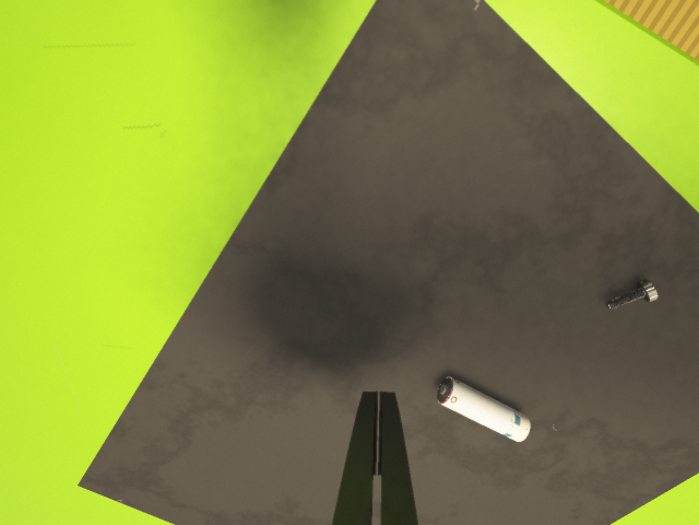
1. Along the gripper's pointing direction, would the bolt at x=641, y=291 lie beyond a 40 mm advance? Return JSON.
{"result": false}
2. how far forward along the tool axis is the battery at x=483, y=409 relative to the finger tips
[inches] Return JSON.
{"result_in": 0.9}
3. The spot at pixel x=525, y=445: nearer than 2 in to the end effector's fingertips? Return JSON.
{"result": false}
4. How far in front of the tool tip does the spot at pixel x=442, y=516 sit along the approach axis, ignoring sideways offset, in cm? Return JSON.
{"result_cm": 3.6}
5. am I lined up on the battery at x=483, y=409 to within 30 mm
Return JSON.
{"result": false}
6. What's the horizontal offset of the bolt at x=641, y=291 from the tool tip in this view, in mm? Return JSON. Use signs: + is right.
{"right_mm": 116}
